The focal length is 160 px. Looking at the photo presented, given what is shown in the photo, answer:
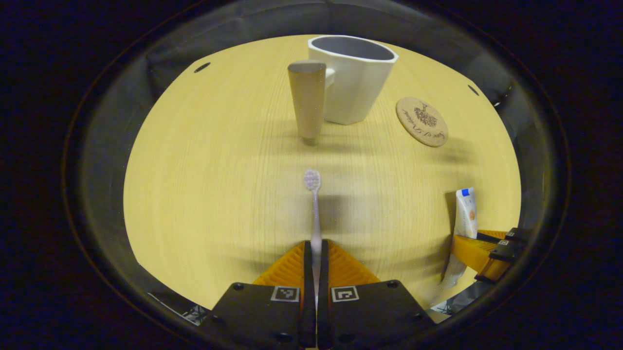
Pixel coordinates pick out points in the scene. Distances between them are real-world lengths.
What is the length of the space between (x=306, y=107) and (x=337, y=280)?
5.38 inches

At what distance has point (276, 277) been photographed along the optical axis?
0.079 metres

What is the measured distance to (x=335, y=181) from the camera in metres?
0.157

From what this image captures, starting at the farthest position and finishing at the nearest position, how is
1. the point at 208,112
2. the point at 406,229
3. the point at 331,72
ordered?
the point at 208,112, the point at 406,229, the point at 331,72

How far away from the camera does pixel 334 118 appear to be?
6.57 inches

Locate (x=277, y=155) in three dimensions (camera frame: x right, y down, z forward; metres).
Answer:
(-0.038, -0.027, 0.167)

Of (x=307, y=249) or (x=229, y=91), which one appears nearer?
(x=307, y=249)

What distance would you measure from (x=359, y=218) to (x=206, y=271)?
0.692ft

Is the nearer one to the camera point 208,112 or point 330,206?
point 330,206

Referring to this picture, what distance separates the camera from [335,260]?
0.338ft

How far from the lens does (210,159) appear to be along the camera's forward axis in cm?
17.0

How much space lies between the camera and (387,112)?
0.585 ft

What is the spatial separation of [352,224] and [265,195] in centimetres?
9.6

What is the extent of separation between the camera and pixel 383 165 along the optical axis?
0.159 metres

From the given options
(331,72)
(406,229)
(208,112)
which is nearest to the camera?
(331,72)

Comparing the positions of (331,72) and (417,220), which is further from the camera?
(417,220)

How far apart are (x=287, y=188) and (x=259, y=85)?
199 mm

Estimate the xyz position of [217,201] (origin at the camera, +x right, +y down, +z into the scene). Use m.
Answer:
(-0.110, 0.034, 0.155)

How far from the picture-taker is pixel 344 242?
0.461 ft

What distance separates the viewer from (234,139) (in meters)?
0.175

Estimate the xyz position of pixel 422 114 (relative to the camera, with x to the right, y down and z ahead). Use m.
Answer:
(0.169, -0.107, 0.172)

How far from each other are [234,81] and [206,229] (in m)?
0.285

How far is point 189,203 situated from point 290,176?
14.6 cm
